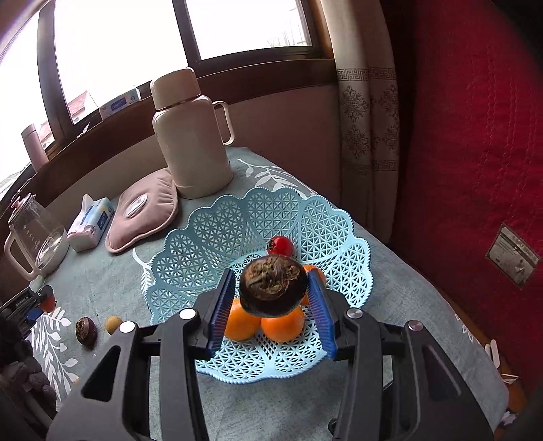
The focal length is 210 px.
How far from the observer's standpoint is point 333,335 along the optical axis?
0.068m

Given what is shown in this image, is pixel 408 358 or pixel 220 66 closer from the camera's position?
pixel 408 358

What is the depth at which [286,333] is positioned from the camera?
15.0cm

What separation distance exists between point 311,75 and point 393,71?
1.105 ft

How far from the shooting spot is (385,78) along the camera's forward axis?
56.2 centimetres

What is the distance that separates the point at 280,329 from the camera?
0.150 meters

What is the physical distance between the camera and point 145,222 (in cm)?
30.8

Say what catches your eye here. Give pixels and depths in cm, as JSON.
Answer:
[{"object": "small red fruit", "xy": [280, 245], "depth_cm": 23.0}, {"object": "cream thermos", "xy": [190, 136], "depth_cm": 32.2}, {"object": "small yellow fruit", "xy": [113, 324], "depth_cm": 18.0}, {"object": "dark brown round fruit", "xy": [272, 287], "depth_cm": 10.6}, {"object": "pale blue lattice basket", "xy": [210, 244], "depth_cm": 25.5}]

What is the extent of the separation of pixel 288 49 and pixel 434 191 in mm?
855

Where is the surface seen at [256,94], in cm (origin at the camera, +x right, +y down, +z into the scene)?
(-4.2, -41.6, 58.9)

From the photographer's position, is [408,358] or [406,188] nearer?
[408,358]

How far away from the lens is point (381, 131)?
69.4 cm

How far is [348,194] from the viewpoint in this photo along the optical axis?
97.0 cm

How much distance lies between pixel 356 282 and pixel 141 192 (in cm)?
40.1

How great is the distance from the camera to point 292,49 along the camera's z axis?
2.078 feet

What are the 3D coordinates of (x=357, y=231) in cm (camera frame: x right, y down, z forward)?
(11.6, 1.2, 25.6)

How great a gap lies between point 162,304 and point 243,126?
0.606 meters

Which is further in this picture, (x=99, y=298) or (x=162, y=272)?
(x=99, y=298)
